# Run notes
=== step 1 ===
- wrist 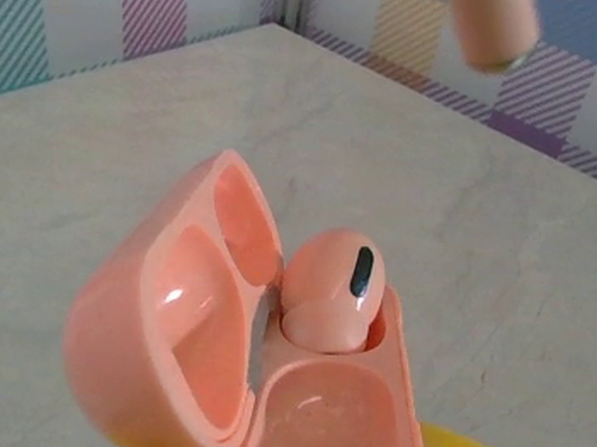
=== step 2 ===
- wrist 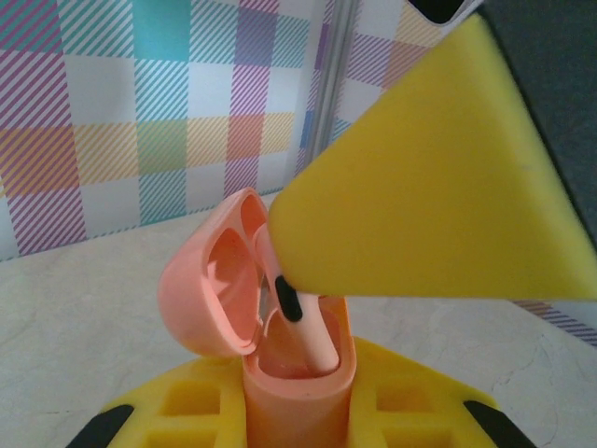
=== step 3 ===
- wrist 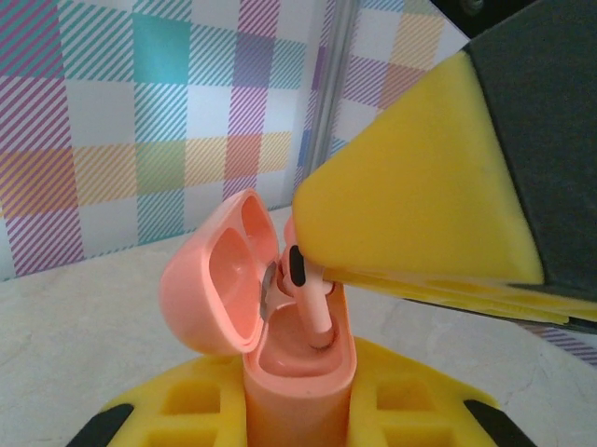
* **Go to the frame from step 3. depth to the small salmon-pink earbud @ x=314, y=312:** 7.0 centimetres
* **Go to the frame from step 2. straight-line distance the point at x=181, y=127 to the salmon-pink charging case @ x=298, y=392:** 60.9 centimetres
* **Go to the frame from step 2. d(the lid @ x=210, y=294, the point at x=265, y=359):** 1.9 centimetres
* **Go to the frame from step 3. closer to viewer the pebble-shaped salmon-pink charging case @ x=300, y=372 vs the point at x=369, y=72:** the pebble-shaped salmon-pink charging case @ x=300, y=372
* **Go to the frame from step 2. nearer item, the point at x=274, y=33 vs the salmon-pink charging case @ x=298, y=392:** the salmon-pink charging case @ x=298, y=392
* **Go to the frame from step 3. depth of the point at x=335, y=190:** 6.4 centimetres
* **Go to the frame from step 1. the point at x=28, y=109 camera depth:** 57.0 centimetres
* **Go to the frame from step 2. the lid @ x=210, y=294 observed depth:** 5.6 centimetres
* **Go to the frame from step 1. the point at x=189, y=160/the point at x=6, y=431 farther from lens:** the point at x=189, y=160
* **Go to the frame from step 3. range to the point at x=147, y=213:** 61.8 centimetres
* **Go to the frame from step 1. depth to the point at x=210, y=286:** 7.8 centimetres
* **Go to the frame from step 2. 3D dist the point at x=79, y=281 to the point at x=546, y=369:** 61.8 centimetres
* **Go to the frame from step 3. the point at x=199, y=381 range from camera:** 6.8 centimetres
